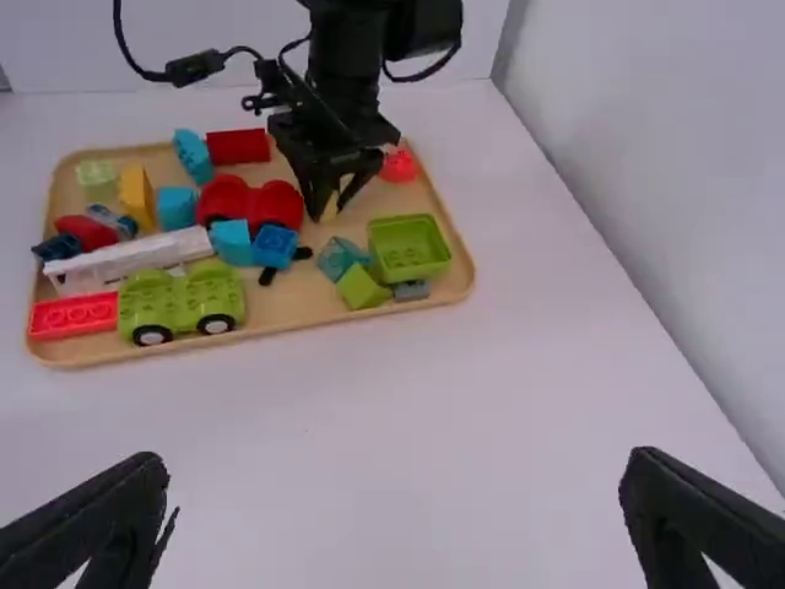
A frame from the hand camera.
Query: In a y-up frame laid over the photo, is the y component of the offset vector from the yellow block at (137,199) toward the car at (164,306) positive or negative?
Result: negative
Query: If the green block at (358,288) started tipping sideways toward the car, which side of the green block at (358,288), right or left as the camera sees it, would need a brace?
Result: left
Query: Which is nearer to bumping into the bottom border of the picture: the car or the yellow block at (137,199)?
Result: the car
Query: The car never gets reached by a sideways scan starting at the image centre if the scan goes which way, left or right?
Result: right
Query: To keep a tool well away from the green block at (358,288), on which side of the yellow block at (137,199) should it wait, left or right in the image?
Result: left
